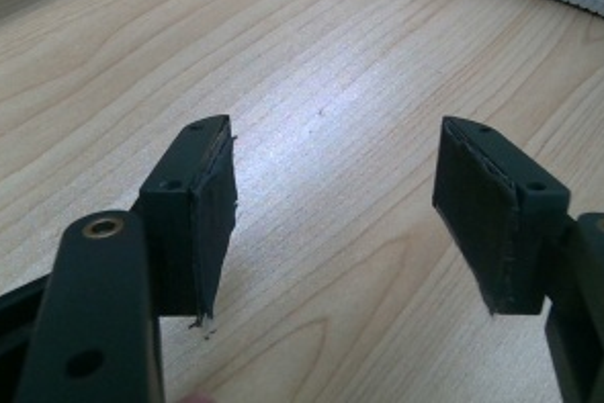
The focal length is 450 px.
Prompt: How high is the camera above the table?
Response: about 14 cm

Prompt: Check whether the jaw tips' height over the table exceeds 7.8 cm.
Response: no

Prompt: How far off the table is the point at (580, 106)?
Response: about 0 cm

